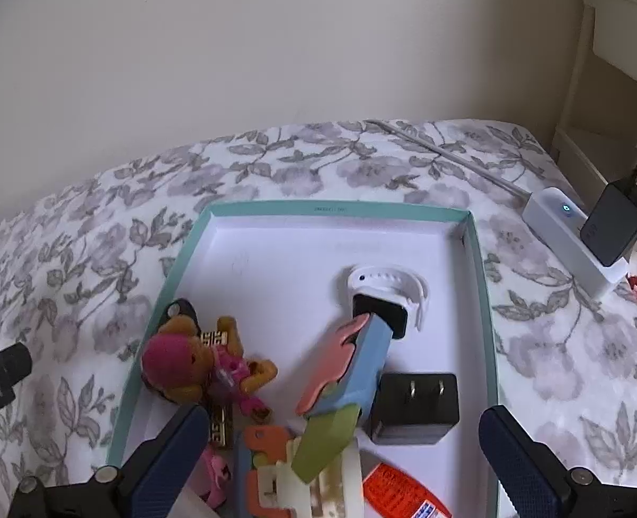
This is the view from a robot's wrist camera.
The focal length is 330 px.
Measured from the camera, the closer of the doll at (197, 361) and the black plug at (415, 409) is the black plug.
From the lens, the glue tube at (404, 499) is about 128 mm away.
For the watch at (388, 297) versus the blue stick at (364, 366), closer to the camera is the blue stick.
